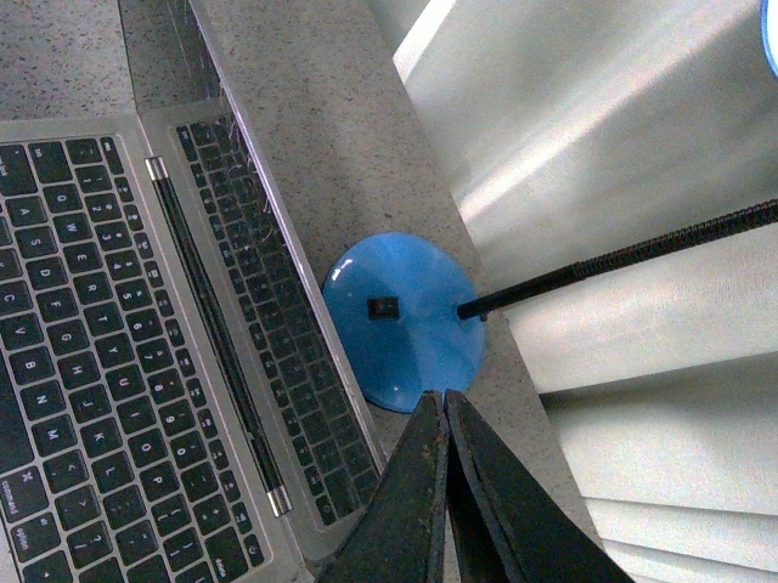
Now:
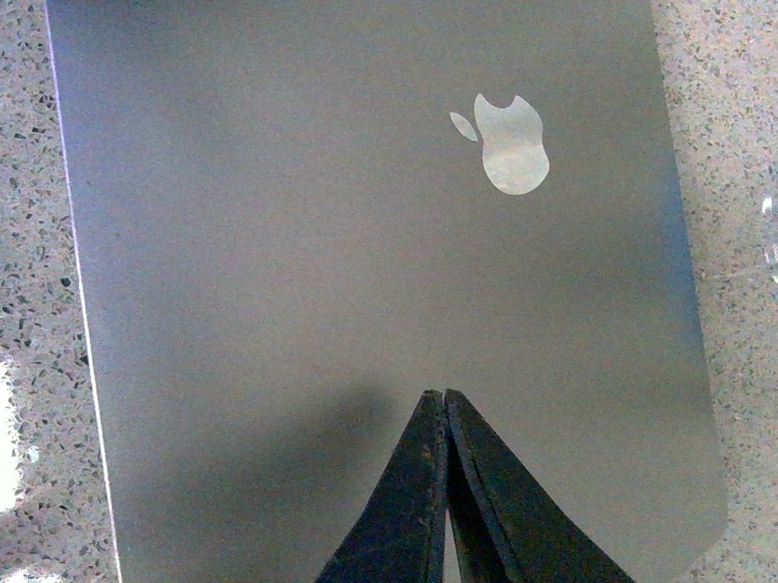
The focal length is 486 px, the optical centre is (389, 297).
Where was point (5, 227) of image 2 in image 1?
out of view
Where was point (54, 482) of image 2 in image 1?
out of view
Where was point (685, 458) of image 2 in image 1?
[258, 528]
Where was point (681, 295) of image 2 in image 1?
[236, 413]
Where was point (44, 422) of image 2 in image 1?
out of view
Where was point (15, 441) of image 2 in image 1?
out of view
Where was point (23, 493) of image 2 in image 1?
out of view
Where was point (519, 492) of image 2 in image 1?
on the gripper
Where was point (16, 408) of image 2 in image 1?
out of view
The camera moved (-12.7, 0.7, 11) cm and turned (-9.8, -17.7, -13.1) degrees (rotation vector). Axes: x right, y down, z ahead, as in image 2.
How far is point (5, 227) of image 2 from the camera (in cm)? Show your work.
In image 1: out of view, so can't triangulate
Depth by eye: about 13.3 cm
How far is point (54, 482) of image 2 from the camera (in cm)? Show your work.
In image 1: out of view, so can't triangulate
Depth by eye: about 13.4 cm
